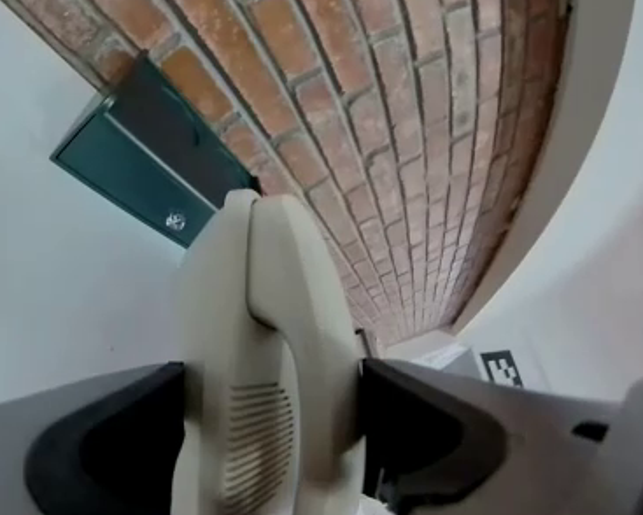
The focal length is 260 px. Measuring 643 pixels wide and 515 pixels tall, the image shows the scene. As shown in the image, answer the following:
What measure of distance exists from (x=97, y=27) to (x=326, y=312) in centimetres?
35.1

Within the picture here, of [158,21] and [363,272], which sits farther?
[363,272]

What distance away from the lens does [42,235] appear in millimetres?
130

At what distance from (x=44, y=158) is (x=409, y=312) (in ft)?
5.426

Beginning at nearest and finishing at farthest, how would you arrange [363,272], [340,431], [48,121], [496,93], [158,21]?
[340,431]
[48,121]
[158,21]
[496,93]
[363,272]

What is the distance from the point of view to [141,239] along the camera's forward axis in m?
0.226

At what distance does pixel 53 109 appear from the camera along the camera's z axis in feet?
0.481

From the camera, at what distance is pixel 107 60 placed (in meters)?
0.187

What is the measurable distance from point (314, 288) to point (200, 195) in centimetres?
20.1

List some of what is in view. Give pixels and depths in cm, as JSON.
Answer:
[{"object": "cream plastic handset", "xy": [254, 347], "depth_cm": 8.2}]

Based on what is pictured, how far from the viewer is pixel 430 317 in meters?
1.889

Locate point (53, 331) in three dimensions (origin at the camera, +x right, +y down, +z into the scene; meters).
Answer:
(-0.180, 0.057, 0.124)

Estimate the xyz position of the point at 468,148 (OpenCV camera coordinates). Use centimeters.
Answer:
(31.5, -22.2, 50.8)

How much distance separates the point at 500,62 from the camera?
34.8 centimetres

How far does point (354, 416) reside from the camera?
0.077 m

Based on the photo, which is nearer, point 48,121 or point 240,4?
point 48,121

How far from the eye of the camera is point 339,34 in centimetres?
26.0

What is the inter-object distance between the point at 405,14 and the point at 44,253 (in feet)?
1.501
